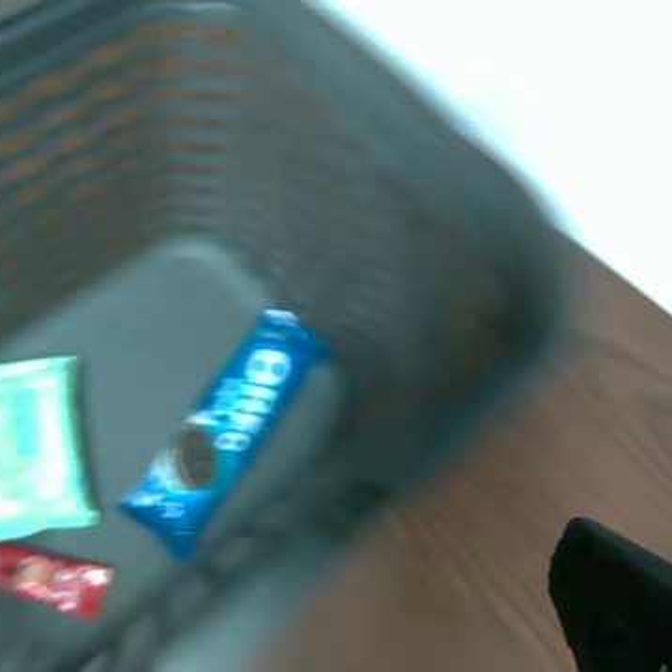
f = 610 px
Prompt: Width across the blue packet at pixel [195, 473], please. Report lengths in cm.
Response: 5.7 centimetres

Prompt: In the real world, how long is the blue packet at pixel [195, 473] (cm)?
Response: 19.6 centimetres

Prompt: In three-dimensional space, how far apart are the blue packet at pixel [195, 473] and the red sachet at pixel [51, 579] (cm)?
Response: 12.1 centimetres

